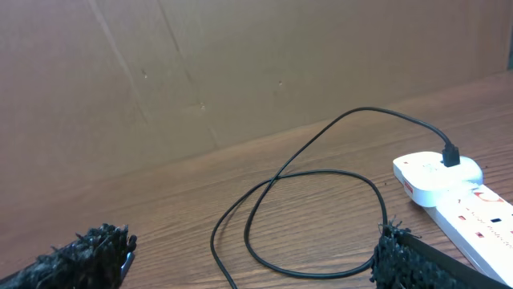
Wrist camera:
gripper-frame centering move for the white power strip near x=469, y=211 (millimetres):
right 215 and down 98
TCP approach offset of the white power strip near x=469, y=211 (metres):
0.137
